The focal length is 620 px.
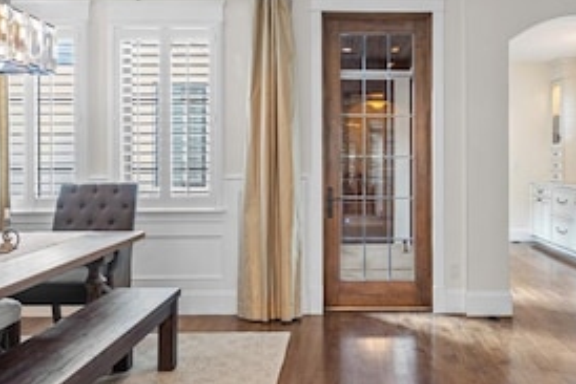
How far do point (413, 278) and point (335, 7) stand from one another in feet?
7.43

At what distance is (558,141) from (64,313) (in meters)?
6.81

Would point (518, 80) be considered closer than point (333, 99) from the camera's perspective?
No

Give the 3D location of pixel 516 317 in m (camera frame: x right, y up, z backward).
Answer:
(1.81, -0.99, -4.70)

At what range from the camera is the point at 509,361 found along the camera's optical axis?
12.1 feet

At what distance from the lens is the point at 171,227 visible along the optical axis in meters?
5.08

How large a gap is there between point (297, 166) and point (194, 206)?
35.5 inches

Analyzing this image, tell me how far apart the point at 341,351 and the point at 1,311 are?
6.41 ft

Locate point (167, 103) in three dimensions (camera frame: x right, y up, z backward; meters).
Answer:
(-0.93, 0.71, -5.01)

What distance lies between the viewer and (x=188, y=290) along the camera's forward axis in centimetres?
511

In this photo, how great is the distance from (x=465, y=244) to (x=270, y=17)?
2.34m

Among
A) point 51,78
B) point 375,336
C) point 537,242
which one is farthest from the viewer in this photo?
point 537,242

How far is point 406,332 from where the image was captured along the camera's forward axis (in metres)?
4.38

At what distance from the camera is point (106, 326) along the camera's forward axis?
121 inches

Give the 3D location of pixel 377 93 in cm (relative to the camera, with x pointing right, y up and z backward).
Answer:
(74, 81, -492)

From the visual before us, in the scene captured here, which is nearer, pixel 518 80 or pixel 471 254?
pixel 471 254

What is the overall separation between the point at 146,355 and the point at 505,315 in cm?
267

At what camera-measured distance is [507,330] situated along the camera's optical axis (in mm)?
4372

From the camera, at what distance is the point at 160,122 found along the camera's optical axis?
5.03 meters

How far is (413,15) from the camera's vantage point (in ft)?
15.8

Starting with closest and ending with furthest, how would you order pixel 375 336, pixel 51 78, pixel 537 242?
pixel 375 336 < pixel 51 78 < pixel 537 242

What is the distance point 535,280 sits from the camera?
20.1 ft
